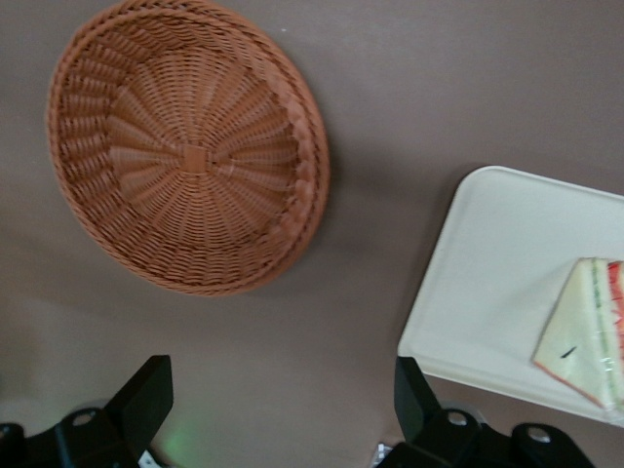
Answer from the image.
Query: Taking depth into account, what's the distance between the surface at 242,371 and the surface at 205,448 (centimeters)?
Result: roughly 18 cm
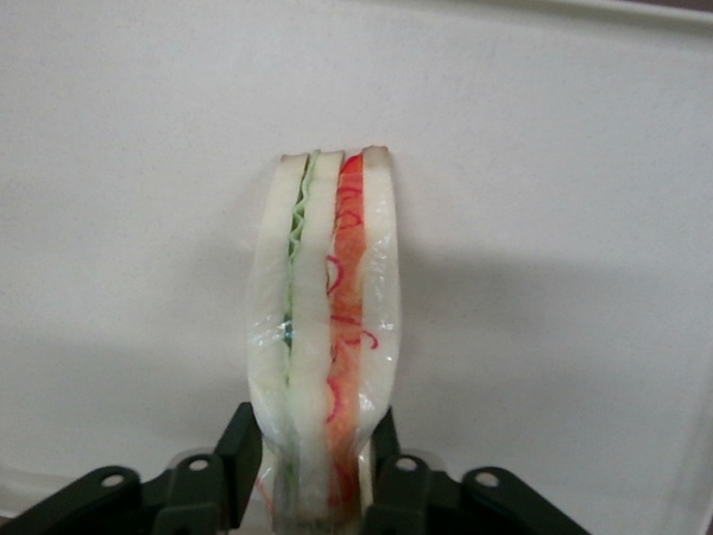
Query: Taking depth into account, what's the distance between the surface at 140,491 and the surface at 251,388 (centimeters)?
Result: roughly 4 cm
